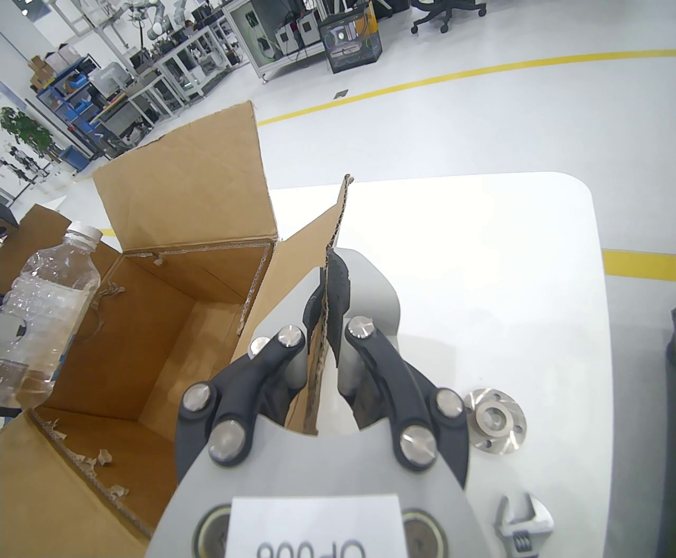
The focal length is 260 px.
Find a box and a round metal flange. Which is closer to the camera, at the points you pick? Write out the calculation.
Box: at (203, 266), depth ≈ 34.0 cm
Round metal flange: at (496, 421), depth ≈ 22.2 cm
Depths: 22.2 < 34.0
Answer: round metal flange
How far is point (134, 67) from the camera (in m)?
3.92
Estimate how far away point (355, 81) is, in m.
2.19
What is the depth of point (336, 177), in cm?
157.8
